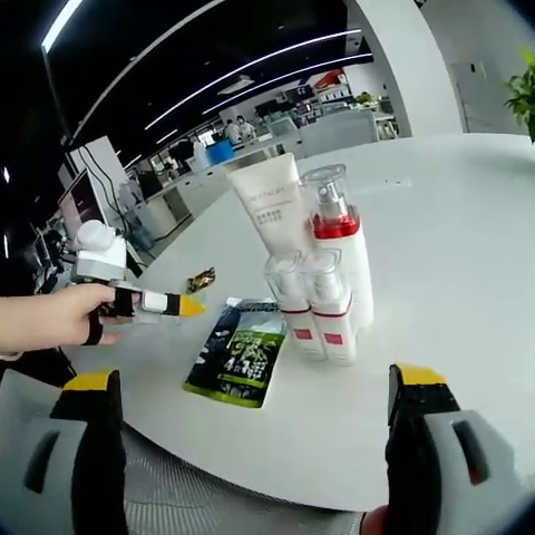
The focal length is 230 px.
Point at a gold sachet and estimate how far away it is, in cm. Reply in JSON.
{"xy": [201, 280], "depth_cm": 45.9}
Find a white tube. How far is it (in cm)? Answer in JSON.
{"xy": [270, 200], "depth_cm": 18.8}
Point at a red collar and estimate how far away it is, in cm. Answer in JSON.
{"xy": [337, 225], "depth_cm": 16.9}
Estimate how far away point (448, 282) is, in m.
0.207
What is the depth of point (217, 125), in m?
4.713
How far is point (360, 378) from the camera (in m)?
0.182
